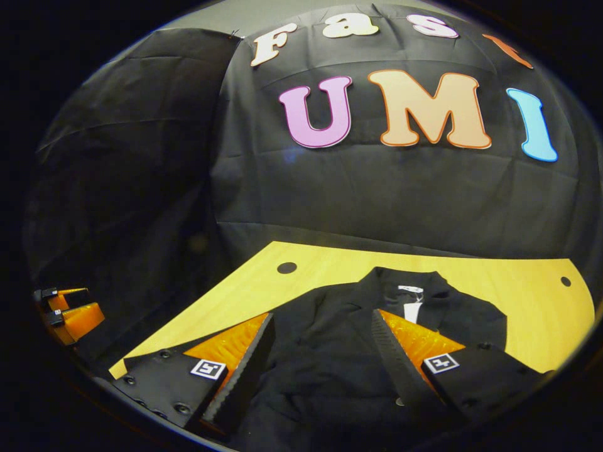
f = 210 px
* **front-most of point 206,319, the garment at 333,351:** garment at 333,351
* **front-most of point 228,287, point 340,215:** point 228,287
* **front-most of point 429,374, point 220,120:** point 429,374
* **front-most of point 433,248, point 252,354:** point 252,354
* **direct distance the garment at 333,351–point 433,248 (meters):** 0.551
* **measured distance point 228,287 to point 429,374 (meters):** 0.528
